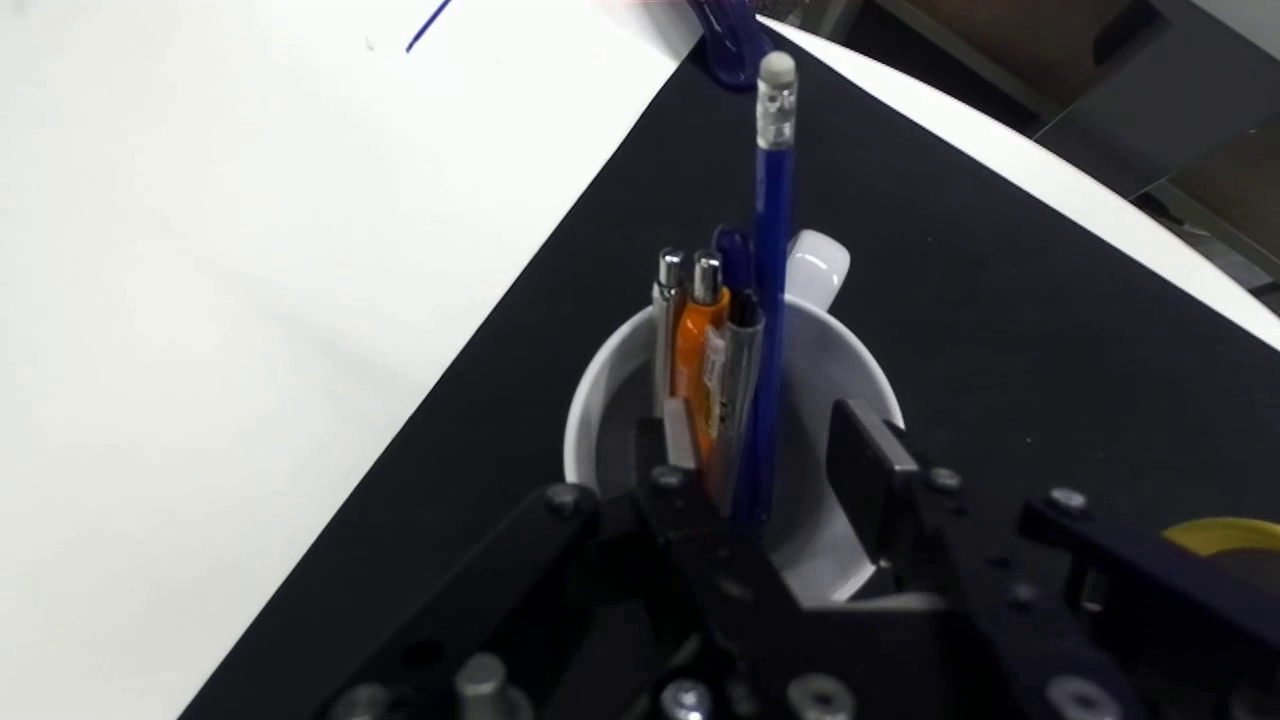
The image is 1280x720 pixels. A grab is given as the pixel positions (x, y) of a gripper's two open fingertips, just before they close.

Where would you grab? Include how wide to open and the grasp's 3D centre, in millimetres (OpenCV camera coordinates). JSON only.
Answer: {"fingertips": [[681, 173], [828, 202]], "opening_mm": 35, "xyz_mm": [29, -40, 161]}

